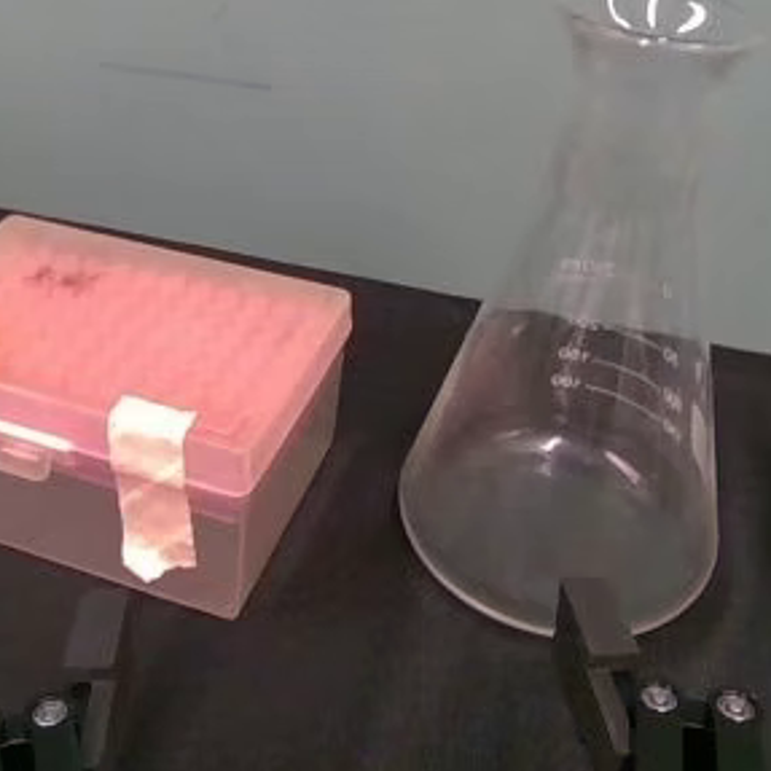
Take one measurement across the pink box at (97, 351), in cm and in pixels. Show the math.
Physical size ≈ 9.4 cm
Endpoints: (35, 551), (131, 244)
Apparent size = √((131 - 35)² + (551 - 244)²) = 322 px
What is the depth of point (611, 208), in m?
0.24
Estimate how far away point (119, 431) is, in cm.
24.6
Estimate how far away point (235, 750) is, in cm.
23.4
